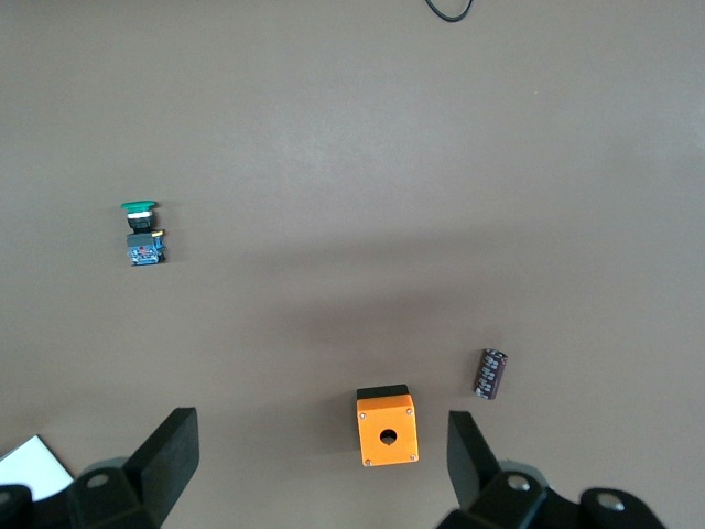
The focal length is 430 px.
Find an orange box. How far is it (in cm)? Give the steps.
Position in the image: (386, 407)
Opposite edges: (383, 387), (390, 463)
Size in pixels = √((390 - 383)² + (463 - 387)²) = 76 px
Real size ≈ 9.5 cm
Depth = focal length × real size / size in pixels = 430 × 9.5 / 76 = 53.8 cm
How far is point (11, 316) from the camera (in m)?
0.568
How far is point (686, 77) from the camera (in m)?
0.527
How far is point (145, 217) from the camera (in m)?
0.523
